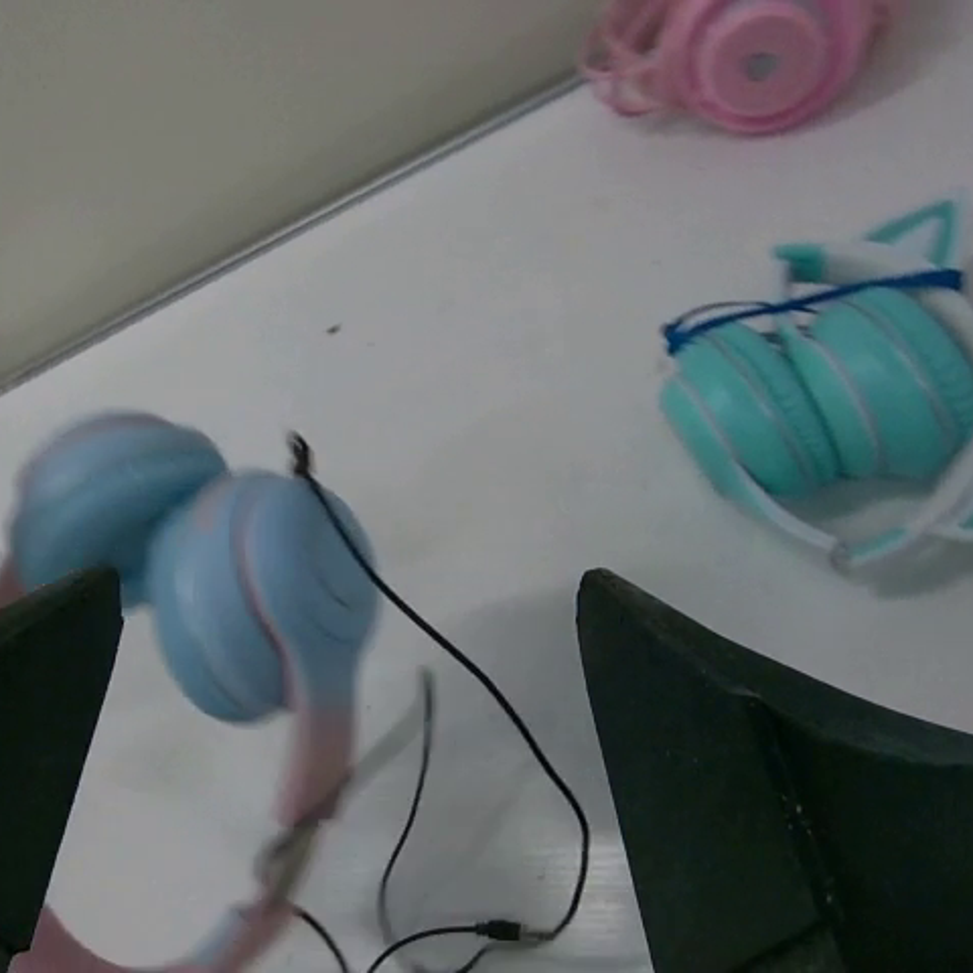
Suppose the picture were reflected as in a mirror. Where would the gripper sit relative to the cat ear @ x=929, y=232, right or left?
right
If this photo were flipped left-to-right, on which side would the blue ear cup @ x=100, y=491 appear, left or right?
right
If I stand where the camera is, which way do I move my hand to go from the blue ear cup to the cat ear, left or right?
right
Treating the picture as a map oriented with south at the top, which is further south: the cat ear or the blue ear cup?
the cat ear
